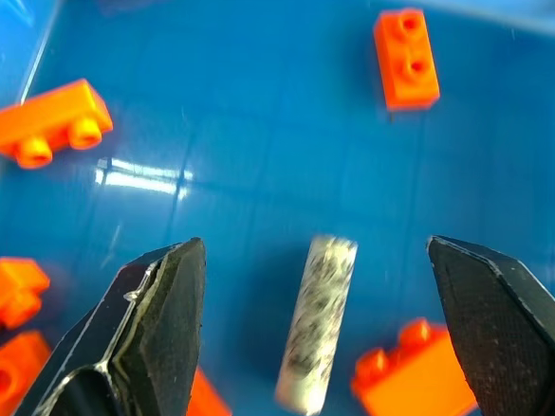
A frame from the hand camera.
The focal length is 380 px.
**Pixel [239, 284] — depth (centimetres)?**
about 11.7 centimetres

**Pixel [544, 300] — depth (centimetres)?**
about 6.6 centimetres

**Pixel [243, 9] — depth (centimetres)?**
about 14.0 centimetres

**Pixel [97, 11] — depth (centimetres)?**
about 13.2 centimetres

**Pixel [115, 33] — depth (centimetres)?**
about 13.3 centimetres

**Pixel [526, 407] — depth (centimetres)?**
about 6.3 centimetres

